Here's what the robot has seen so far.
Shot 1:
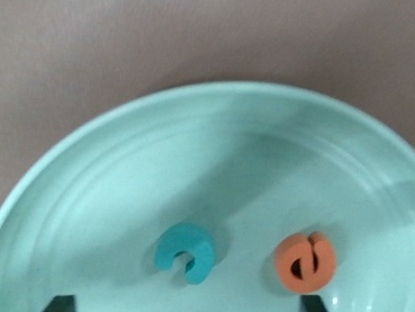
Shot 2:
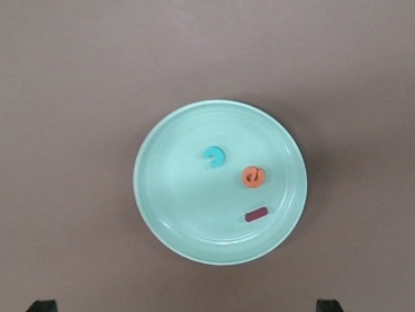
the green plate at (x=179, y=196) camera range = 526 mm
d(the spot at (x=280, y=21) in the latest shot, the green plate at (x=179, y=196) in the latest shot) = 233 mm
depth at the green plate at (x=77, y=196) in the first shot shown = 172 mm
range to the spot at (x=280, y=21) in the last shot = 475 mm
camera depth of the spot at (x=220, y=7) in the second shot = 476 mm
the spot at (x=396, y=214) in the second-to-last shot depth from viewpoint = 178 mm
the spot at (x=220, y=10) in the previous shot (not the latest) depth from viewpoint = 166 mm
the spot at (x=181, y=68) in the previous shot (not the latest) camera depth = 171 mm
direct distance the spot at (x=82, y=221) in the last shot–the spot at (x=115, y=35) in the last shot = 232 mm
